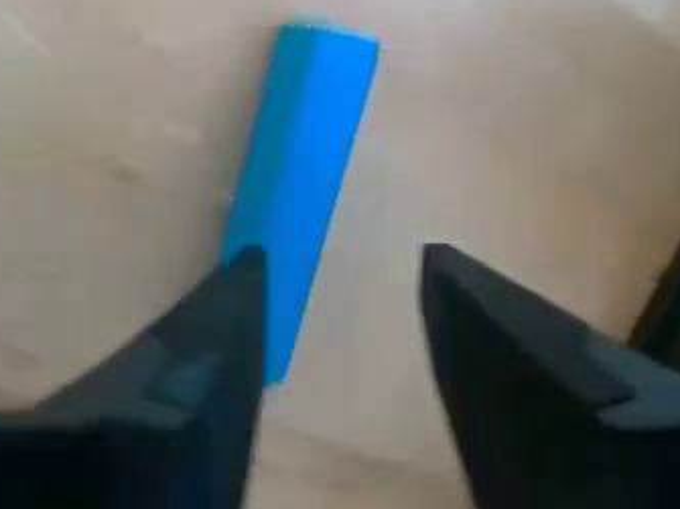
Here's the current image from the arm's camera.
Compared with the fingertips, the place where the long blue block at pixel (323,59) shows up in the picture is higher.
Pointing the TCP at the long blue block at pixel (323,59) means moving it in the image up.
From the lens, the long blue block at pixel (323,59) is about 124 millimetres away.
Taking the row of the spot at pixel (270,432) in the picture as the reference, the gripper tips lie above it.
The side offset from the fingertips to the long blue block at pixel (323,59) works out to 6 millimetres left.
